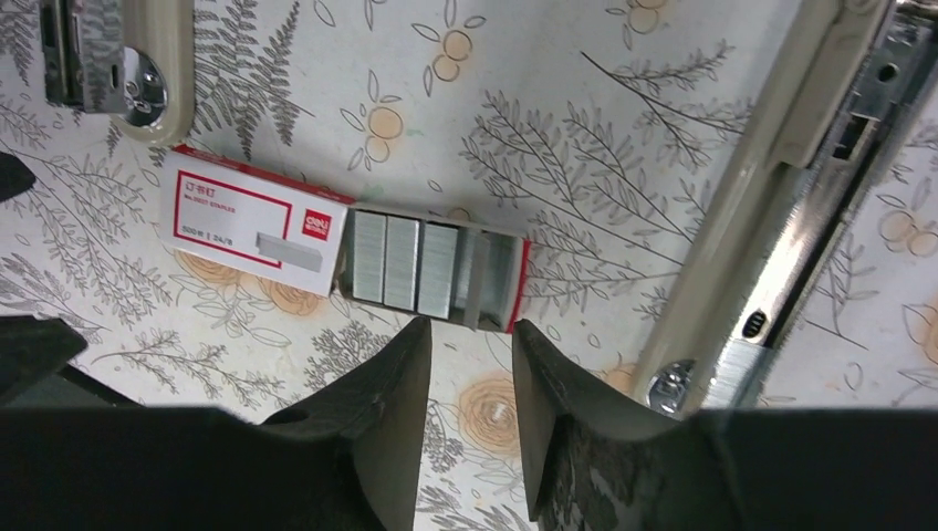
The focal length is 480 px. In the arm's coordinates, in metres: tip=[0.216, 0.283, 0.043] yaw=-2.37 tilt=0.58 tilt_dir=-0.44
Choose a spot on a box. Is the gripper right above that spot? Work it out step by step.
Box: at (259, 221)
Where the gripper would land: (489, 295)
Gap right in the picture ≈ -0.087 m
Gap up in the picture ≈ 0.026 m
Picture right, in the arm's axes = (cos(yaw), sin(yaw)) = (cos(-2.37), sin(-2.37)) = (-0.717, -0.697)
Picture up, in the arm's axes = (-sin(yaw), cos(yaw)) = (0.697, -0.717)
Move = gap right · picture right + gap up · picture up = -0.087 · (-0.717, -0.697) + 0.026 · (0.697, -0.717) = (0.081, 0.042) m
Goal = tip + move = (0.216, 0.283) + (0.081, 0.042) = (0.297, 0.325) m
Length of the move = √(0.081² + 0.042²) = 0.091 m
Lined up (within 0.02 m)? 0.091 ≥ 0.02, so no
